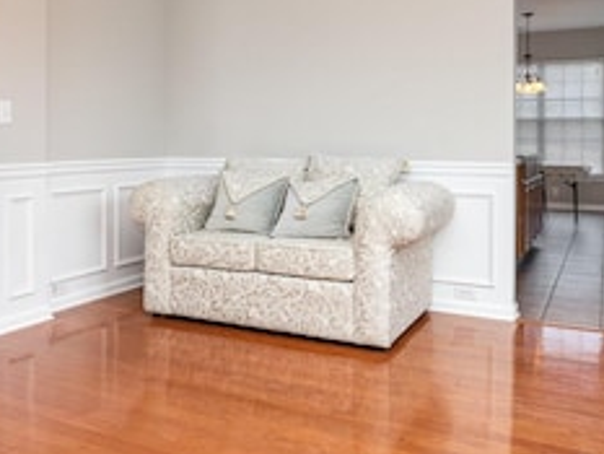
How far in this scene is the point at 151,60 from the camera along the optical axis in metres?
4.78

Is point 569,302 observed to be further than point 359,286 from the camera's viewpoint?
Yes

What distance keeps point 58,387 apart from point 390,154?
2357mm

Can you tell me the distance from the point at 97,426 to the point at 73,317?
1.56 m

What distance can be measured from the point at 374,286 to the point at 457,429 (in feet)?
3.08

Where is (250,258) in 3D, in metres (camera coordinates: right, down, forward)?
(-0.29, 0.14, 3.66)

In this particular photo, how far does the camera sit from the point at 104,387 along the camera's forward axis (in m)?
2.93

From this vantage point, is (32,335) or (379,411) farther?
(32,335)

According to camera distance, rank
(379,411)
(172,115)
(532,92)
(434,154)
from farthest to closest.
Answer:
(532,92) > (172,115) > (434,154) > (379,411)

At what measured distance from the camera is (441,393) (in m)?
2.96

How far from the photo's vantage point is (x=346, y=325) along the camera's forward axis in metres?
3.50

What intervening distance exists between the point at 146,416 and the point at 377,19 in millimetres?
2750

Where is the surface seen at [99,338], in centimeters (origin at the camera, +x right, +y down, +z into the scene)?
(-106, 55, 360)

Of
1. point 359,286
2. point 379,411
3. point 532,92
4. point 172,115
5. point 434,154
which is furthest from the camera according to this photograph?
point 532,92

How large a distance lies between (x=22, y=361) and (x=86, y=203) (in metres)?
1.30

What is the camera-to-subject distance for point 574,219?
897 cm

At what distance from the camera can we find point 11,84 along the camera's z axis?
139 inches

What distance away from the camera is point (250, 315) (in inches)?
146

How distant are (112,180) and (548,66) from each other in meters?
7.74

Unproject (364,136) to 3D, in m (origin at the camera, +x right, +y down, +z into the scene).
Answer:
(0.39, -0.61, 4.35)

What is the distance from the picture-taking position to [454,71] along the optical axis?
4.03 metres

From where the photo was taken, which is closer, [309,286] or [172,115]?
[309,286]

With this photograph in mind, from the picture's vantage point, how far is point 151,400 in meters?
2.81
